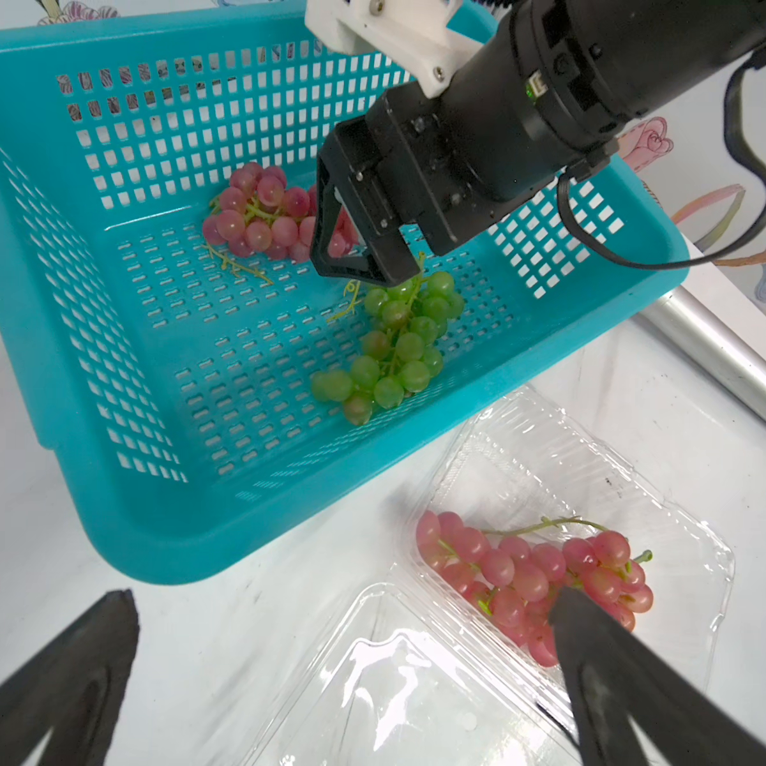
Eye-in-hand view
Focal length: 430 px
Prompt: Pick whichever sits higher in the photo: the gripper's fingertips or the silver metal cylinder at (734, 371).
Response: The silver metal cylinder at (734, 371).

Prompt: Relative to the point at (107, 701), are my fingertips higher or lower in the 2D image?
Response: Higher.

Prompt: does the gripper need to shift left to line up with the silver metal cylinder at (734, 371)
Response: No.

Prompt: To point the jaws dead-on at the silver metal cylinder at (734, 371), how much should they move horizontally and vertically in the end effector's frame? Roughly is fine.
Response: Right: 32 centimeters and down: 7 centimeters.

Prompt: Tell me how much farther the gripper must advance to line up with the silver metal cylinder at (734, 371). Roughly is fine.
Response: Approx. 25 centimeters.

